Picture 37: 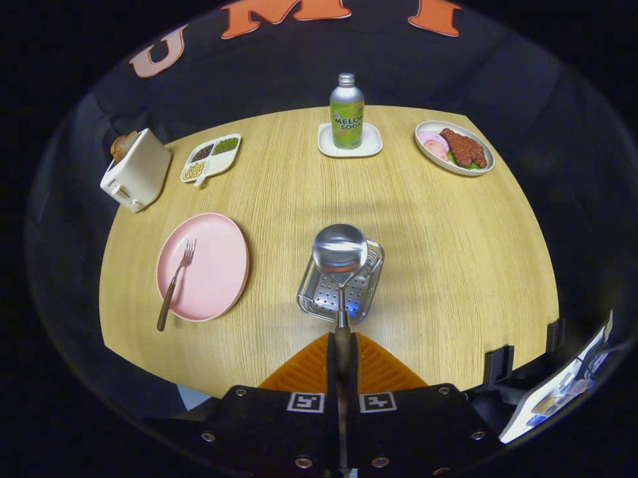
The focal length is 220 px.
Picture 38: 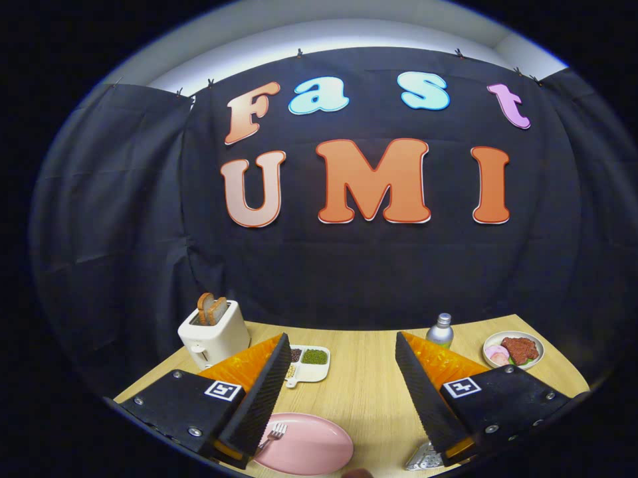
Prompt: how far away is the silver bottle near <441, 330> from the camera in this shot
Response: About 353 mm

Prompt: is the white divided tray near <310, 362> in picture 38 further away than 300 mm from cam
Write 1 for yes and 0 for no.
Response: 1

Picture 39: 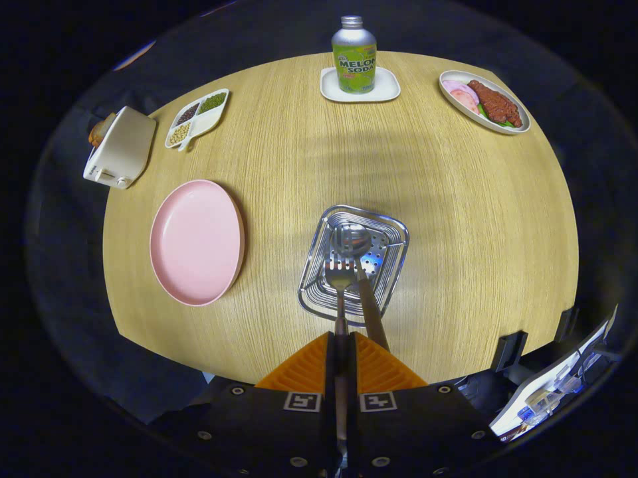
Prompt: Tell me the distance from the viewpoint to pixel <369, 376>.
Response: About 79 mm

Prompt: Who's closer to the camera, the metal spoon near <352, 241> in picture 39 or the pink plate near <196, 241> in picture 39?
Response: The metal spoon

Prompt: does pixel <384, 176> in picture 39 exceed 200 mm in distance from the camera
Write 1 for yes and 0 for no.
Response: 1

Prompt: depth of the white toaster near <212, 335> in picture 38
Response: About 389 mm

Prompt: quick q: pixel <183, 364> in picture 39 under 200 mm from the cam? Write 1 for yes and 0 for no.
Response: 0

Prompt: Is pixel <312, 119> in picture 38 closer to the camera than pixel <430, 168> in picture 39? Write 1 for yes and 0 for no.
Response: 0

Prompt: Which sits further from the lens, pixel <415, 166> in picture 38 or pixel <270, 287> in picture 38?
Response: Pixel <270, 287> in picture 38

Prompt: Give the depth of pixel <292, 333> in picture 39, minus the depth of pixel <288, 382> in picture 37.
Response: 200 mm

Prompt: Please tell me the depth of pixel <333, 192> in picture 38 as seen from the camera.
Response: About 677 mm

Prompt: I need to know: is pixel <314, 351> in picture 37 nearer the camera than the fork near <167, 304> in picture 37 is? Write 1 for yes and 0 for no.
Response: 1

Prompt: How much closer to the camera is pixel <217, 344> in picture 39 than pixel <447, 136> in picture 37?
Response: 77 mm

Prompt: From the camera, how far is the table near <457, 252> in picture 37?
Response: About 301 mm

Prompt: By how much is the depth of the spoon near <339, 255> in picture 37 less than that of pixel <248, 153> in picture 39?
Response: 154 mm

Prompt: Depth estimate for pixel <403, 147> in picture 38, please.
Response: About 583 mm

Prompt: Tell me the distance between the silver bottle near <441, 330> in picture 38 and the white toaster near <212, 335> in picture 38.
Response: About 485 mm

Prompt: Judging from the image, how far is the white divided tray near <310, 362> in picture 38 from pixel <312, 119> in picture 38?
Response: About 866 mm

